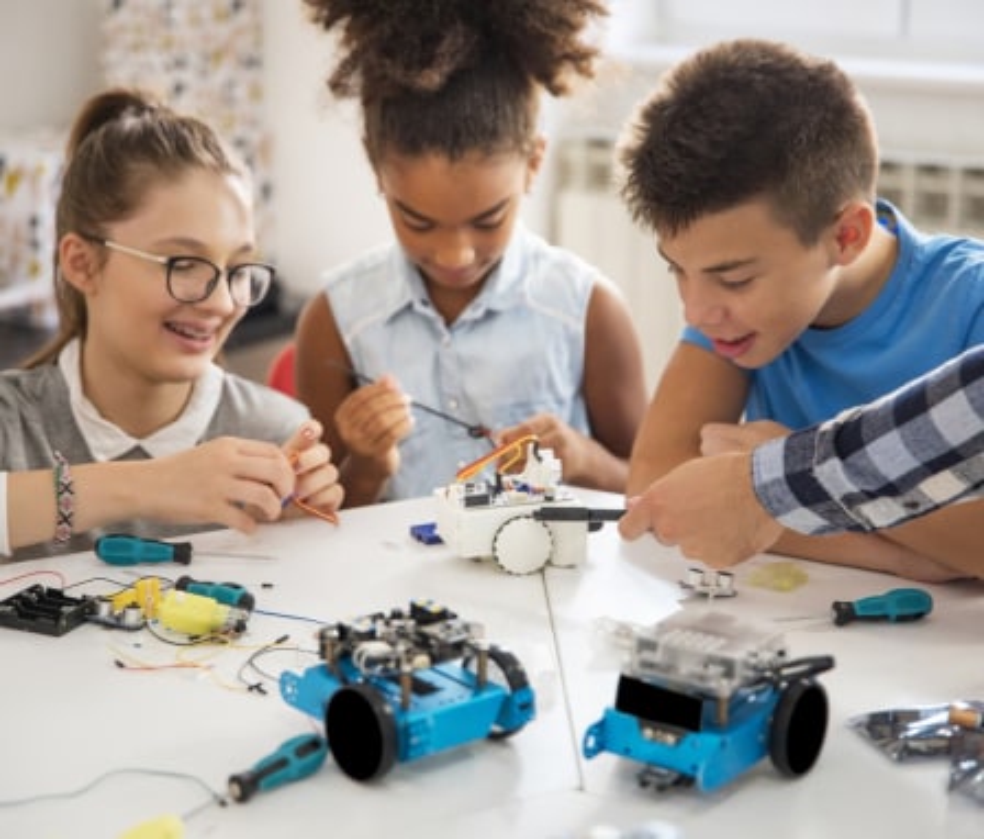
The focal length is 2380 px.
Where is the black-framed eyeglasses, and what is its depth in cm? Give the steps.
Position in the image: (203, 275)
Edges: (86, 238), (269, 288)
Span in pixels = √((269 − 86)² + (288 − 238)²) = 190 px
True span ≈ 16.0 cm
Distance = focal length × true span ÷ span in pixels = 2380 × 16.0 ÷ 190 = 200.4 cm
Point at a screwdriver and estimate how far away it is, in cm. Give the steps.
Position in the image: (146, 550)
Edges: (95, 547), (260, 556)
Span in pixels = √((260 − 95)² + (556 − 547)²) = 165 px
True span ≈ 12.1 cm
Distance = focal length × true span ÷ span in pixels = 2380 × 12.1 ÷ 165 = 174.5 cm
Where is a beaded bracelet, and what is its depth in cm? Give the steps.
Position in the image: (64, 499)
Edges: (60, 453), (64, 543)
Span in pixels = √((64 − 60)² + (543 − 453)²) = 90 px
True span ≈ 6.8 cm
Distance = focal length × true span ÷ span in pixels = 2380 × 6.8 ÷ 90 = 179.8 cm
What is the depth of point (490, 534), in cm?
172.0
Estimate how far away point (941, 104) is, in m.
2.86
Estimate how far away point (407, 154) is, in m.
2.12
